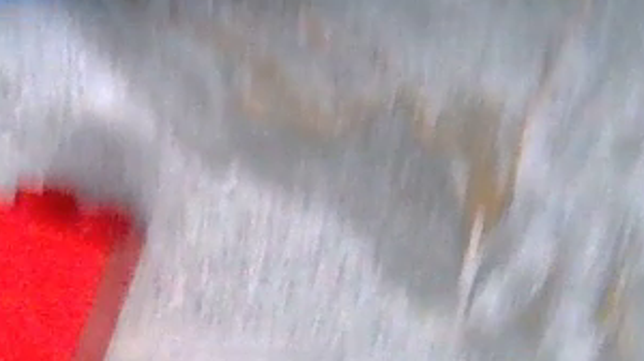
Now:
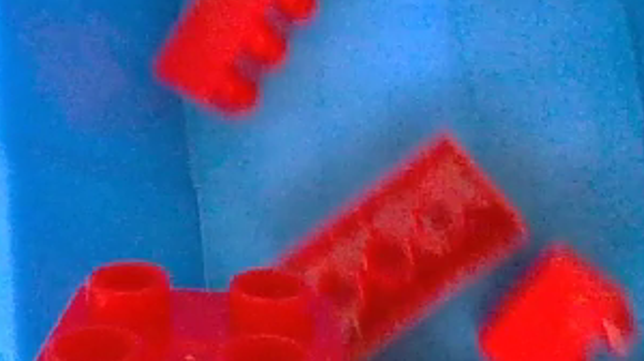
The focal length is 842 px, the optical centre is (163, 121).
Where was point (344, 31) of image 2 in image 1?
out of view
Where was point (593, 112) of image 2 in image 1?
out of view
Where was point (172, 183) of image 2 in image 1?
out of view
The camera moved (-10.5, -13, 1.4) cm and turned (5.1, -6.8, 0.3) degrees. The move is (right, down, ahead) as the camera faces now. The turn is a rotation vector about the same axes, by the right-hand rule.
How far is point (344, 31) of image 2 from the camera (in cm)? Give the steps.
Same point in image 1: out of view, so can't triangulate
Depth ≈ 25.3 cm
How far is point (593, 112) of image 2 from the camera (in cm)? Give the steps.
Same point in image 1: out of view, so can't triangulate
Depth ≈ 22.5 cm
